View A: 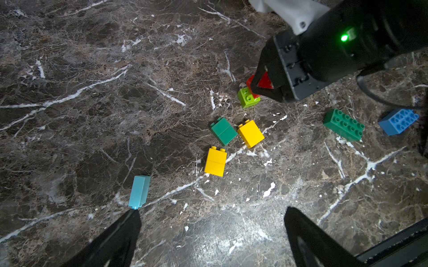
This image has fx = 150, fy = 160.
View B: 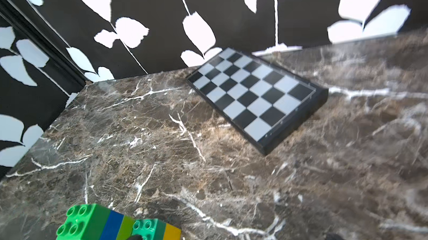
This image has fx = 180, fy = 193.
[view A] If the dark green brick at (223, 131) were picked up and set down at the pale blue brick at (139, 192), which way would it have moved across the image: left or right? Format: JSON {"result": "left"}
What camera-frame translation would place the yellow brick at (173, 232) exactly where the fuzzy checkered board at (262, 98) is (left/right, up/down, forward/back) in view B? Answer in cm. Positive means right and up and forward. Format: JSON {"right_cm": 13.4, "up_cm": 18.5, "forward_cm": 7.7}
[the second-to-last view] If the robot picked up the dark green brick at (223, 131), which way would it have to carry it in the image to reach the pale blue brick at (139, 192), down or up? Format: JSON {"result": "down"}
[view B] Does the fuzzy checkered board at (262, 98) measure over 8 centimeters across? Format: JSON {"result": true}
